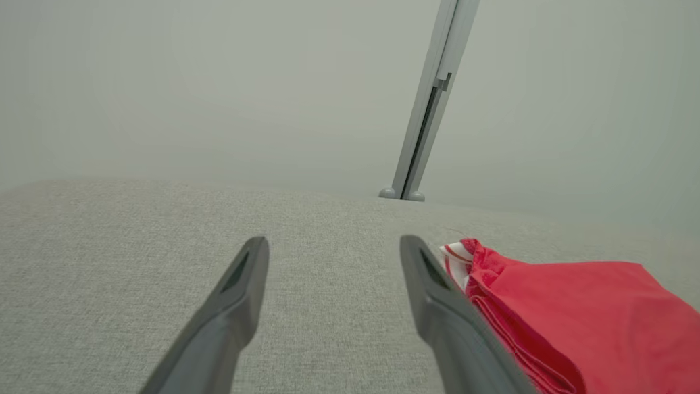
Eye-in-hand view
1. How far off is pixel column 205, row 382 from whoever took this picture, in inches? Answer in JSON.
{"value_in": 2.3}
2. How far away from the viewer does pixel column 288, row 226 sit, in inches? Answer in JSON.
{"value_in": 12.6}
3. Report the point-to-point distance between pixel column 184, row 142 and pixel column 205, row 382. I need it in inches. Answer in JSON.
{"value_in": 27.5}
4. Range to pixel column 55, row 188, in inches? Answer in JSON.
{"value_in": 13.3}
